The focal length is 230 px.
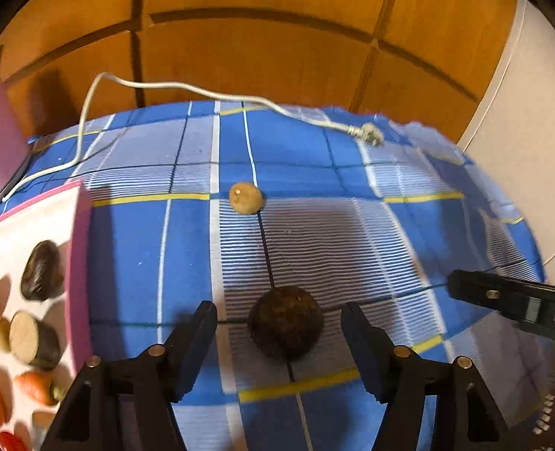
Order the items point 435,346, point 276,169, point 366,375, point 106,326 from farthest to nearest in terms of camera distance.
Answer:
point 276,169, point 435,346, point 106,326, point 366,375

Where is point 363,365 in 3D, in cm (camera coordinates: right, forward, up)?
(3.5, 7.5, -5.5)

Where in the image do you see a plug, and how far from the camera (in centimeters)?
[370, 134], 29.5 centimeters

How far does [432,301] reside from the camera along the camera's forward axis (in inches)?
6.33

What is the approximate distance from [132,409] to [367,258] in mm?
204

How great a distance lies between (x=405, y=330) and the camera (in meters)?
0.142

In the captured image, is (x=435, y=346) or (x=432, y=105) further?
(x=432, y=105)

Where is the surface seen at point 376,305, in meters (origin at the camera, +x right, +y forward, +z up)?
(0.074, 0.153, -0.059)

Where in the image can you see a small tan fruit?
[245,197]

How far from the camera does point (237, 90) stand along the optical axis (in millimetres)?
333

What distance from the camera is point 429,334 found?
0.459ft

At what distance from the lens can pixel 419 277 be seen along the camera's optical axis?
0.575ft

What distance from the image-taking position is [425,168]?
1.031 ft

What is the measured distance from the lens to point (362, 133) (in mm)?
297

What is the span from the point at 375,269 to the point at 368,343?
0.357 ft

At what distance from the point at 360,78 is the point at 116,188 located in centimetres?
41.4

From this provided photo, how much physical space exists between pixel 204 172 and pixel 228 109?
131mm

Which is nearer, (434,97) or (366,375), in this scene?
(366,375)

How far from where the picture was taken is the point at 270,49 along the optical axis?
0.286 metres

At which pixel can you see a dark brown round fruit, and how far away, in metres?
[286, 323], 0.114 metres

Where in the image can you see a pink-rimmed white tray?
(78, 282)
